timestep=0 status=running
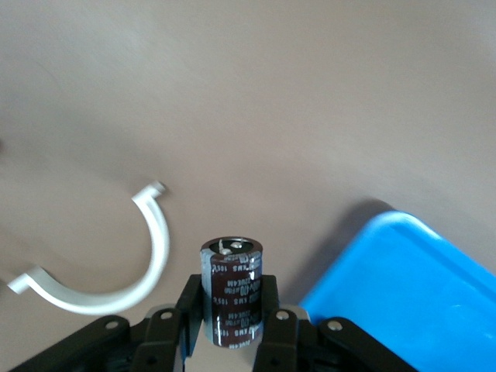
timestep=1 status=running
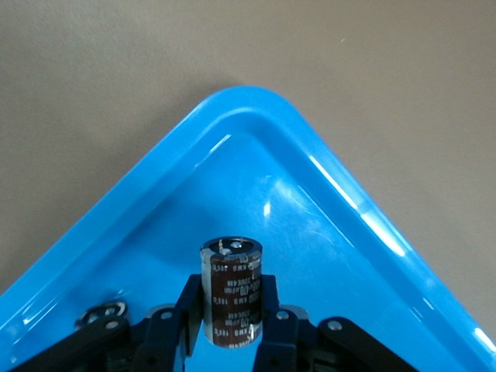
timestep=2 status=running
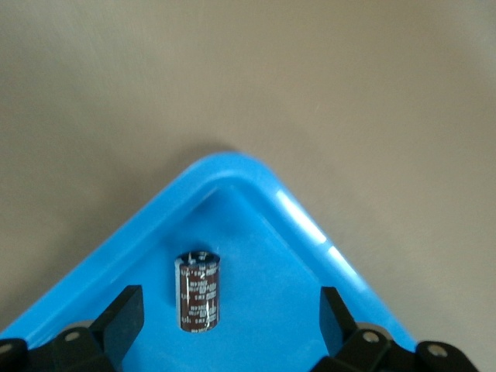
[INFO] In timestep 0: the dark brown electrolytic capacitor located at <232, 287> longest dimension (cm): 5.2
